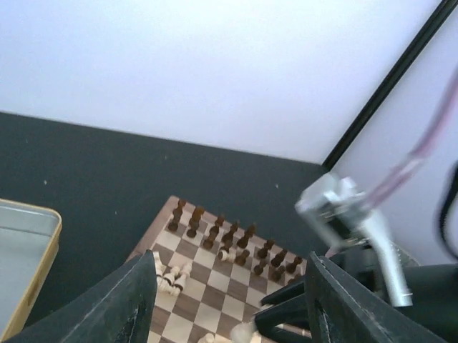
Q: how far are the fingertips from the chessboard at pixel column 223, row 292, in cm? Return JSON. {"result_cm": 32.8}
